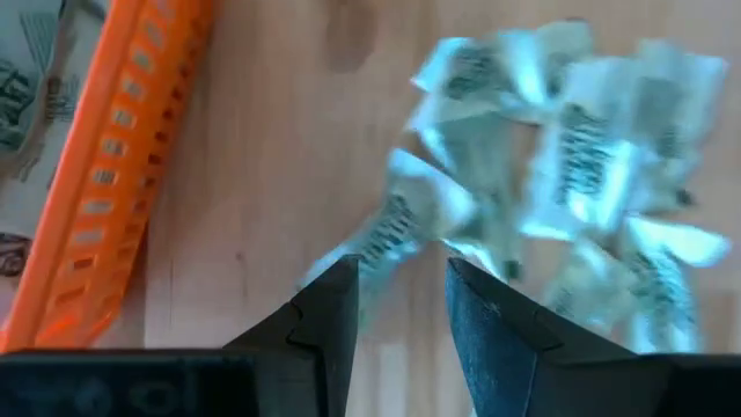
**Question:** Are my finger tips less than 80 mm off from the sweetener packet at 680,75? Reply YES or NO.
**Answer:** NO

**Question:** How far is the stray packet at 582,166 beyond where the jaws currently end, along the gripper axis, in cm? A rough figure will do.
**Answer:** Roughly 3 cm.

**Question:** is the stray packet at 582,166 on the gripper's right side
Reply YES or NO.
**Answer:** YES

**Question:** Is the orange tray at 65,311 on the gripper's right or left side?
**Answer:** From what I can see, left.

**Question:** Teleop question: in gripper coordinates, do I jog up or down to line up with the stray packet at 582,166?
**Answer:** It's up.

